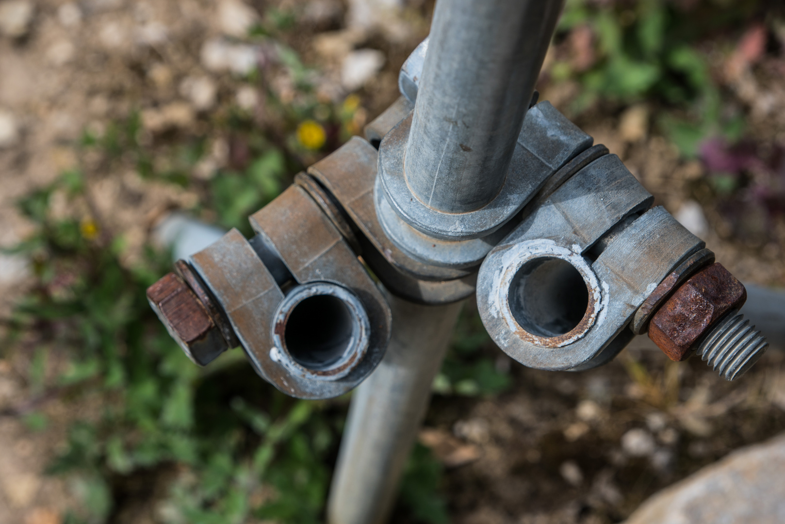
Q1. How long do you think the small rock at <228, 57> is?
A1. 1.4 in

